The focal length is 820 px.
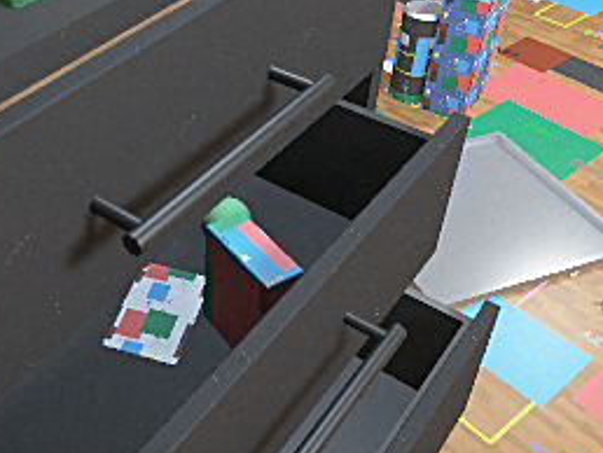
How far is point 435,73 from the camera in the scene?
1.102 metres

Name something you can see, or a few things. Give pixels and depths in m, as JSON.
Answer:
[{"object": "box", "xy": [466, 40], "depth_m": 1.055}, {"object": "tray", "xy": [513, 227], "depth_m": 0.972}, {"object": "card", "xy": [157, 314], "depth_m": 0.593}]

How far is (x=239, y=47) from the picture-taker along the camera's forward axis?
0.408 meters

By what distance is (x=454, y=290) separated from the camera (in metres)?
0.888

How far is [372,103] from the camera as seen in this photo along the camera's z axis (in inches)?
25.73

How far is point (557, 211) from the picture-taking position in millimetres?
1002

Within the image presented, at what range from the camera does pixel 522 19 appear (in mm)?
1365
